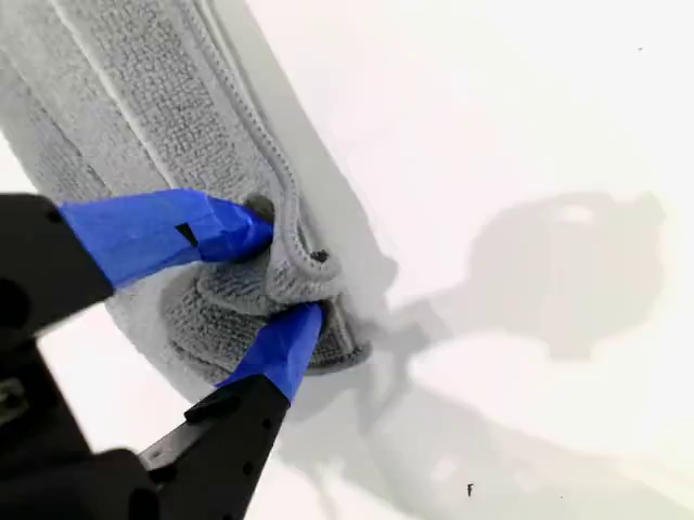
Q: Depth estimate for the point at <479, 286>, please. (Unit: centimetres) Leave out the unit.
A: 17.0
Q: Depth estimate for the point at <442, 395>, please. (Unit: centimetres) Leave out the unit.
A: 18.9
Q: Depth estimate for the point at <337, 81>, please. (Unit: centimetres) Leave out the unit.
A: 16.0
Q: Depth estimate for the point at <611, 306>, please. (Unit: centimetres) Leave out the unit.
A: 16.0
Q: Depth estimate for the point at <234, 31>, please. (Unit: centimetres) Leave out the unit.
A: 16.3
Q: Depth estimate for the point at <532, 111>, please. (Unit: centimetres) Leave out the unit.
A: 14.7
